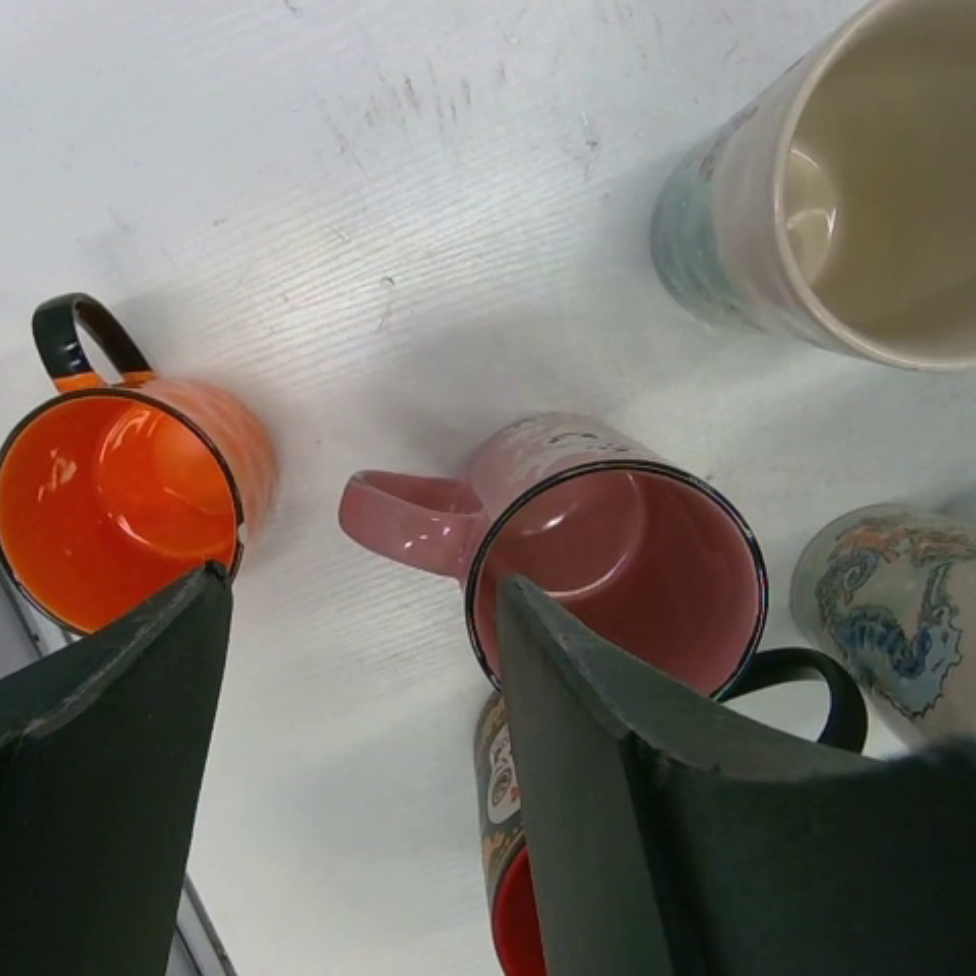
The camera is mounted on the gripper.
### To set a cup at the far left of the pair in the image, next to which object should it go, the white mug at x=920, y=598 or the orange mug at x=141, y=478?
The orange mug

### From the camera's view, which side of the gripper is the pink-lined mug at x=539, y=519 on, right or left?
Right

### Trimming a strip off just one side edge, which side, left or right, would you crop to cut out the pink-lined mug at x=539, y=519 but keep the white mug at x=920, y=598?
Left

